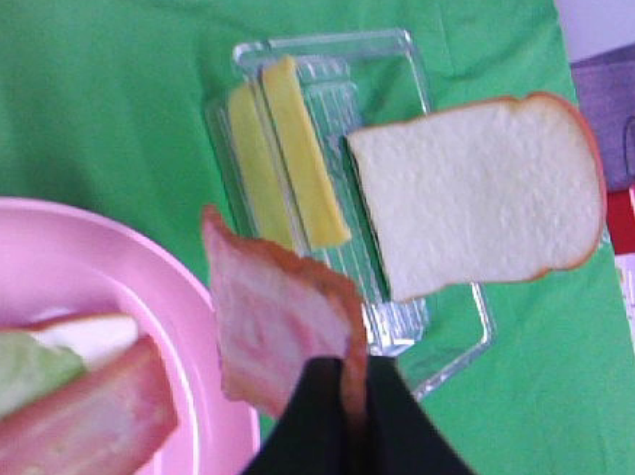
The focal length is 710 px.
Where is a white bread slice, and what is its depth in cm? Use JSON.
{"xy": [484, 192], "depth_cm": 39.2}
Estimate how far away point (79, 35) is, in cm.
32.2
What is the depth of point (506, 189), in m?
0.39
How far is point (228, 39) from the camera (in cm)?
38.5
